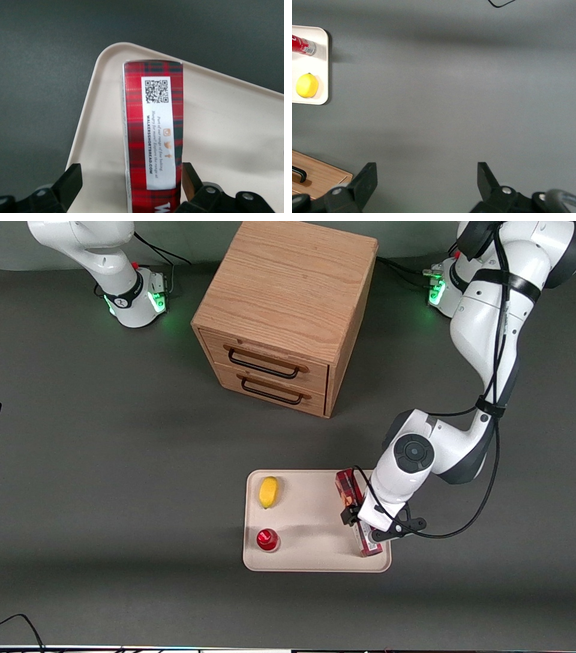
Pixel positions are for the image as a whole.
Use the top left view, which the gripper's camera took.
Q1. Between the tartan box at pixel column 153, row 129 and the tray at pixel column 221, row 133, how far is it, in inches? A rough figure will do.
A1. 6 inches

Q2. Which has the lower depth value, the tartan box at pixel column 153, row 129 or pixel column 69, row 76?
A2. the tartan box at pixel column 153, row 129

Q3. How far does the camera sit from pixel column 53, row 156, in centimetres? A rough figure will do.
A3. 20 centimetres

